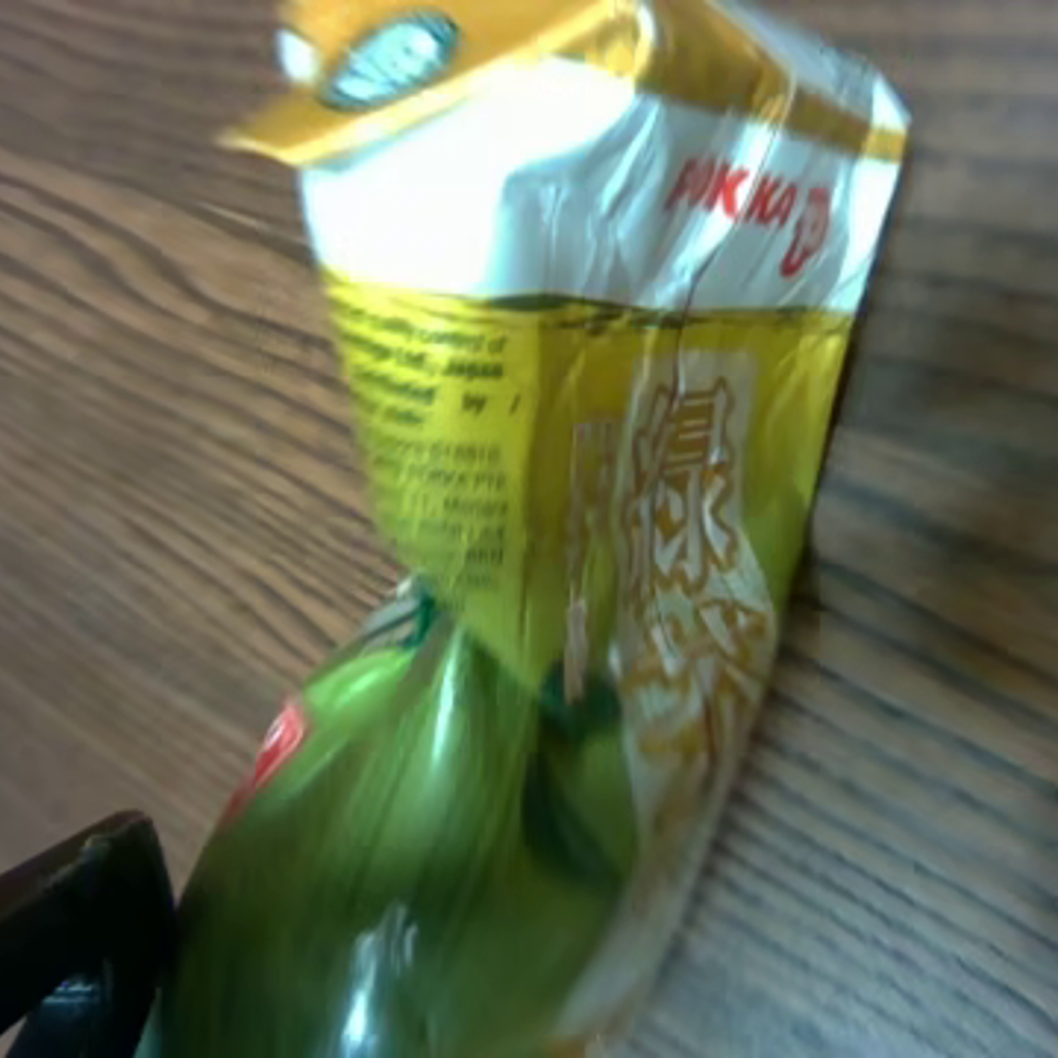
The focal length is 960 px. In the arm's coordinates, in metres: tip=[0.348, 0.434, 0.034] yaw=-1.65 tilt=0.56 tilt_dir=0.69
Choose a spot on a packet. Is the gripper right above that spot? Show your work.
Packet: at (595, 166)
Spot straight below the gripper: (621, 875)
Error right in the image ≈ 0.007 m (measured parallel to the ground, though from here the point appears left of the landing spot)
Error up in the image ≈ 0.063 m
Image right, in the arm's axes = (cos(yaw), sin(yaw)) = (cos(-1.65), sin(-1.65)) = (-0.079, -0.997)
Image up, in the arm's axes = (-sin(yaw), cos(yaw)) = (0.997, -0.079)
Move = error right × image right + error up × image up = 0.007 × (-0.079, -0.997) + 0.063 × (0.997, -0.079) = (0.062, -0.012) m
Goal = tip + move = (0.348, 0.434) + (0.062, -0.012) = (0.410, 0.422) m
Length of the move = √(0.062² + (-0.012)²) = 0.063 m
Lined up (within 0.02 m)? 0.063 ≥ 0.02, so no
